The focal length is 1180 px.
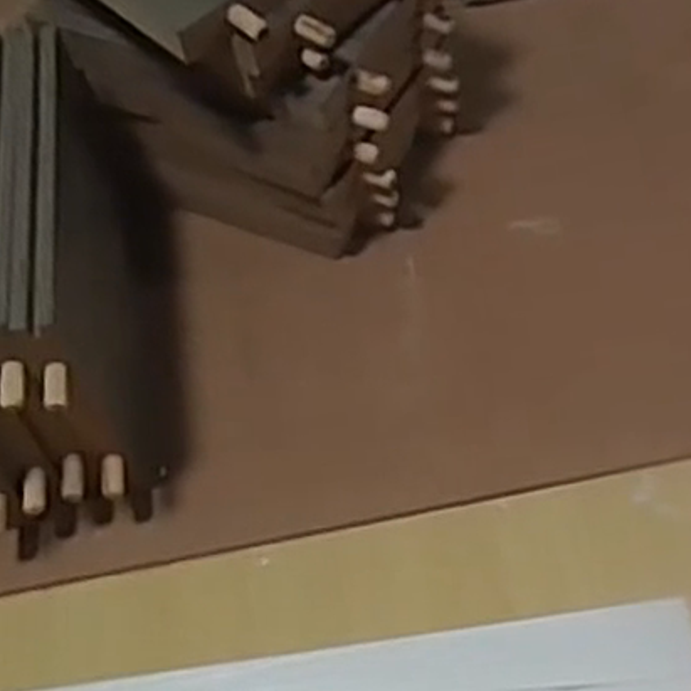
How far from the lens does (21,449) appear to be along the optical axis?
0.456 meters

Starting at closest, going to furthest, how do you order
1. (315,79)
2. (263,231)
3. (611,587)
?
(611,587) → (315,79) → (263,231)

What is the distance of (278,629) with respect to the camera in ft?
1.475

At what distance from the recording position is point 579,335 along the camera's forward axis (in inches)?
20.06

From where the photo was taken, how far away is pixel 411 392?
0.510 metres

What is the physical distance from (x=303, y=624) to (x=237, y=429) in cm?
9.7

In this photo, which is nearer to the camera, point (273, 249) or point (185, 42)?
point (185, 42)

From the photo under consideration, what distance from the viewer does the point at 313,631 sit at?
1.469 feet

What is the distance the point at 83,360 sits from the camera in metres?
0.449

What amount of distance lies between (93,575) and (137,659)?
4.6cm

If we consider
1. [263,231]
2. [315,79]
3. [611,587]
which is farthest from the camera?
[263,231]

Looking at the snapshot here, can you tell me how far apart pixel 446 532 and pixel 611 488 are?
6.9 cm

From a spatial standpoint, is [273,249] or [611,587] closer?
[611,587]

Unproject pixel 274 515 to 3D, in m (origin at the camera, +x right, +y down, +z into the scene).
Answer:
(-0.029, 0.070, 0.485)

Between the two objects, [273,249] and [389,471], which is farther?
[273,249]

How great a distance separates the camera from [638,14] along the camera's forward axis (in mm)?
614

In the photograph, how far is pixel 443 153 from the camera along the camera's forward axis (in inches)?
22.56

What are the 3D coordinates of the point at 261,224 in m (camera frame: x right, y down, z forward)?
(-0.038, -0.056, 0.554)

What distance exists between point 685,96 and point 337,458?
25.1cm

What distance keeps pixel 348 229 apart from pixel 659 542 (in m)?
0.197

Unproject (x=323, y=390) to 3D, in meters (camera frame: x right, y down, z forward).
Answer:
(-0.009, 0.020, 0.518)

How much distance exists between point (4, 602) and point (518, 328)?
24.1 cm

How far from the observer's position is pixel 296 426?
51.0cm
